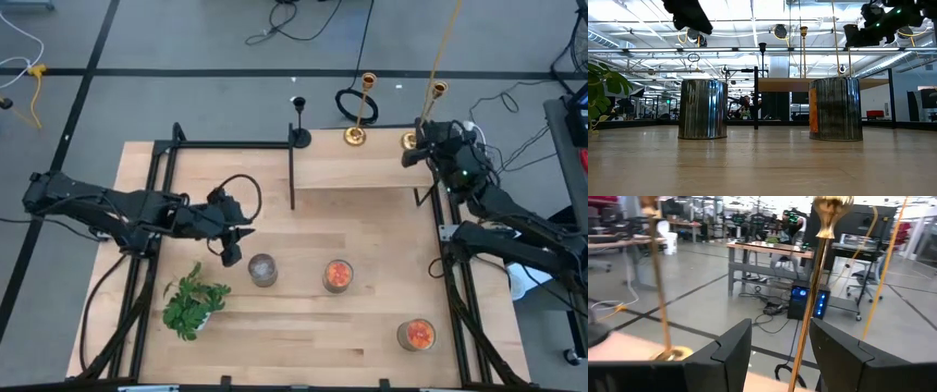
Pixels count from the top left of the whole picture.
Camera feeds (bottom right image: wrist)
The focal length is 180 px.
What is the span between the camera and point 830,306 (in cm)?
269.6

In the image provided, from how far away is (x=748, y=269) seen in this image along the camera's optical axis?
2616mm

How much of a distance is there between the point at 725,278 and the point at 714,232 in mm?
3075

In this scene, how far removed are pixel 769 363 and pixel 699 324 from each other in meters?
0.962

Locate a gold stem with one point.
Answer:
(815,289)

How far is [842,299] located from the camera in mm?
2874

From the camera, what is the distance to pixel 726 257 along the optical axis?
5.176 m

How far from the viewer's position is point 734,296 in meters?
2.841

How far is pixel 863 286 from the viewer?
2594mm

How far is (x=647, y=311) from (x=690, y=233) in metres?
4.487

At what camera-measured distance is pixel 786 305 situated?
2514 mm

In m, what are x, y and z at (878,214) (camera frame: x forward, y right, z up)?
(2.048, 1.353, 0.950)

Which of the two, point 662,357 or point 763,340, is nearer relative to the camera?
point 662,357

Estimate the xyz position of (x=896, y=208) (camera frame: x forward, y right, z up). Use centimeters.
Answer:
(195.8, 149.6, 96.9)

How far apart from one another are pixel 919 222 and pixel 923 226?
0.165m

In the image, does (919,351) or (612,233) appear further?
(612,233)

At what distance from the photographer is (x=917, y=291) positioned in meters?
3.987

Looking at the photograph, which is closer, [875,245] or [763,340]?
[763,340]
